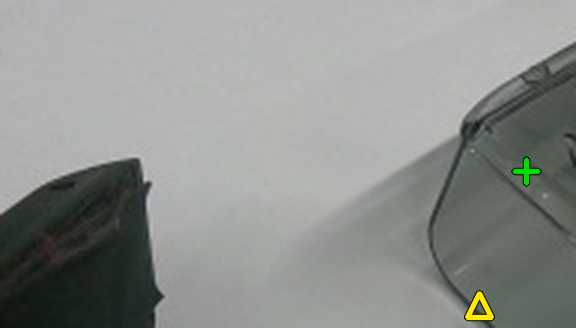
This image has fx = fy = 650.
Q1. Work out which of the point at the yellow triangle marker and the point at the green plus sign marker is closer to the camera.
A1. The point at the green plus sign marker

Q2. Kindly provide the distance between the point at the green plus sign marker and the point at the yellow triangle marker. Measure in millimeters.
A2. 43 millimeters

